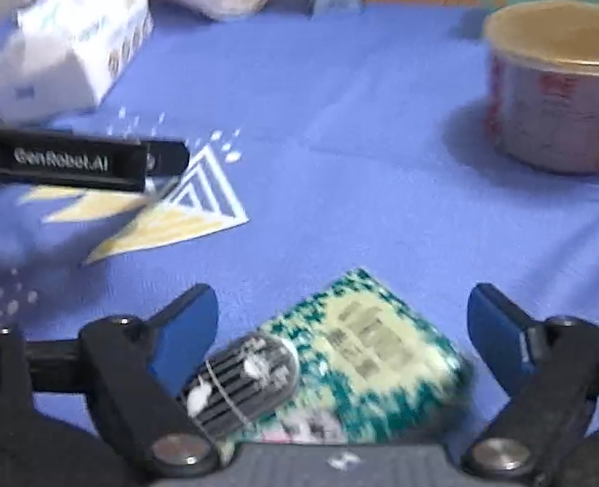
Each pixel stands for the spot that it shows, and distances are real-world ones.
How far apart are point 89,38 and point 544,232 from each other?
308 millimetres

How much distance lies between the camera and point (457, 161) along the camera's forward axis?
0.236m

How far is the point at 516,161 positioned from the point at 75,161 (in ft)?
0.602

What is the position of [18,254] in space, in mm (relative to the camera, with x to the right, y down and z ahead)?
(-140, 10, 245)

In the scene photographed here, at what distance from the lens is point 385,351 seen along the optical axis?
0.135 m

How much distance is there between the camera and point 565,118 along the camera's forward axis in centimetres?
20.1

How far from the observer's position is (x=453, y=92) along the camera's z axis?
0.924 feet

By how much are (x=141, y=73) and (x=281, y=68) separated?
11.0cm

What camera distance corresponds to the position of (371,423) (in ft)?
0.428

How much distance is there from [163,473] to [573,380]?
5.9cm

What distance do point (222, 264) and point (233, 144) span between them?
0.088 metres

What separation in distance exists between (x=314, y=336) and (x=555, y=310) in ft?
0.282

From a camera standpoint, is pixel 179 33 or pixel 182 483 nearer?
pixel 182 483

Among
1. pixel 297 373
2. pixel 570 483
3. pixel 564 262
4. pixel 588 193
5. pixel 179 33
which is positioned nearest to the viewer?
pixel 570 483

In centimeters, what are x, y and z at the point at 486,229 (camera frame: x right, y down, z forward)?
(7.2, -0.4, 20.2)

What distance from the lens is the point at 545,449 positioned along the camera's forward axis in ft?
0.194

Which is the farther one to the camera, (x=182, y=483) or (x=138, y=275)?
(x=138, y=275)

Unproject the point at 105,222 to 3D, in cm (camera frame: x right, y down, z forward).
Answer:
(-9.4, -0.8, 25.2)

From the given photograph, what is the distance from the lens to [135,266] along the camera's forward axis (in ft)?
0.741

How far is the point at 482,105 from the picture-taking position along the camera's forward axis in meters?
0.268

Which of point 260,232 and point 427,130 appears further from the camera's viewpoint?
point 427,130

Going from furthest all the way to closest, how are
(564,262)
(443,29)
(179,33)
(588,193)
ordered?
(179,33) > (443,29) > (588,193) > (564,262)

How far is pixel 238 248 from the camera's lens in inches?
8.78
